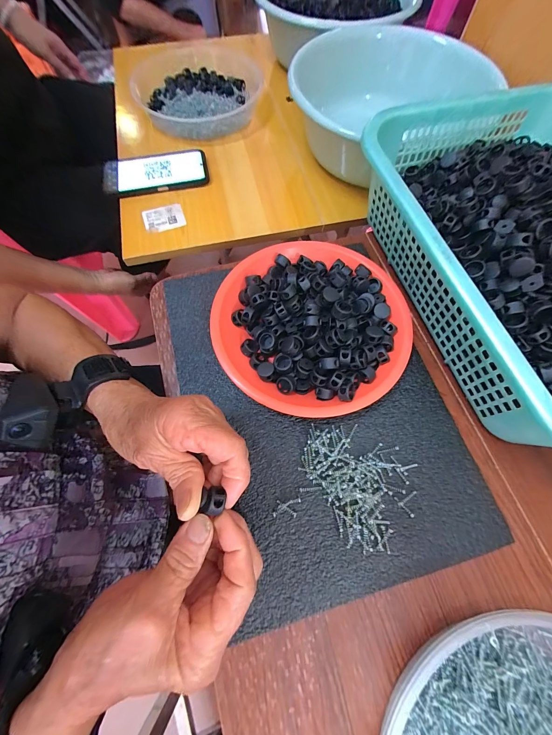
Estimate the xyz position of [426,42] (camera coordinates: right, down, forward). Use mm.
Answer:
(235, -508, 432)

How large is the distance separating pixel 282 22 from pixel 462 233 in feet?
1.86

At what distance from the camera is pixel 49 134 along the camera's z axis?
499 millimetres

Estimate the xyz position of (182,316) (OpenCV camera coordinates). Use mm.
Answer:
(-102, -55, 301)

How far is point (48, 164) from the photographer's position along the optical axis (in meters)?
0.51

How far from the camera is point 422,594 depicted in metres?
0.22

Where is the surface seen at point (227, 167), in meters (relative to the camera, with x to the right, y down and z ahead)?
(-0.086, -0.355, 0.490)

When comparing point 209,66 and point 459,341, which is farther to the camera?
point 209,66

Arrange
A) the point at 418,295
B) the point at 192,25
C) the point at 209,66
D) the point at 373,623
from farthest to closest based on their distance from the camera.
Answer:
the point at 192,25
the point at 209,66
the point at 418,295
the point at 373,623

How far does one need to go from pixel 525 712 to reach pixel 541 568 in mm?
98

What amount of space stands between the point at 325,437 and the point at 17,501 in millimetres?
243

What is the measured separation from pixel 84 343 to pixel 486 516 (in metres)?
0.39

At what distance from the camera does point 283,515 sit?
235mm

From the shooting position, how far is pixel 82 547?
0.24 metres

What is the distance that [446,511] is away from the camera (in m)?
0.24

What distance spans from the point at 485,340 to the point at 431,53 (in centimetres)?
52.4

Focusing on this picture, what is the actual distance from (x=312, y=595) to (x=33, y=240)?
766 mm

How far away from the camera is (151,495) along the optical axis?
0.33 m

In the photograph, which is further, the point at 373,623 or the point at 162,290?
the point at 162,290

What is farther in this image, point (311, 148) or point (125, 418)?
point (311, 148)

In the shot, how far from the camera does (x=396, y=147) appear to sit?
0.33m

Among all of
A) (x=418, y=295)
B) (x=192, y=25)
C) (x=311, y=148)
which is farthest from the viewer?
(x=192, y=25)

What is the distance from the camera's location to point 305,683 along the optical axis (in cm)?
20.4
